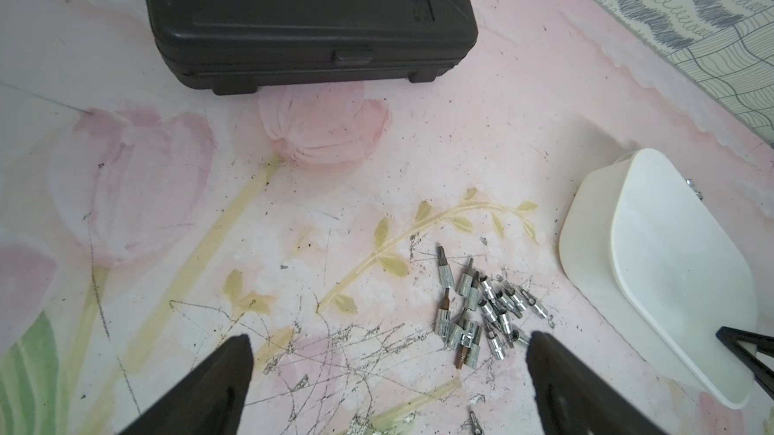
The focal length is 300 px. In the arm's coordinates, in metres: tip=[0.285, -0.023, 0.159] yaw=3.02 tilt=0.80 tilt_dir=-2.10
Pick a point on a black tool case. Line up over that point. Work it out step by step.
Black tool case: at (274, 7)
Spot straight below the gripper: (320, 305)
Offset right in the image: about -0.049 m
Offset up in the image: about 0.169 m
Image right, in the arm's axes = (cos(yaw), sin(yaw)) = (cos(3.02), sin(3.02)) = (-0.993, 0.121)
Image up, in the arm's axes = (-sin(yaw), cos(yaw)) = (-0.121, -0.993)
Move = offset right * image right + offset up * image up = -0.049 * (-0.993, 0.121) + 0.169 * (-0.121, -0.993) = (0.028, -0.174) m
New position = tip + move = (0.285, -0.023) + (0.028, -0.174) = (0.313, -0.197) m
Length of the move = sqrt(0.028^2 + (-0.174)^2) = 0.176 m
Lined up before the move (within 0.02 m)? 0.176 >= 0.02, so no
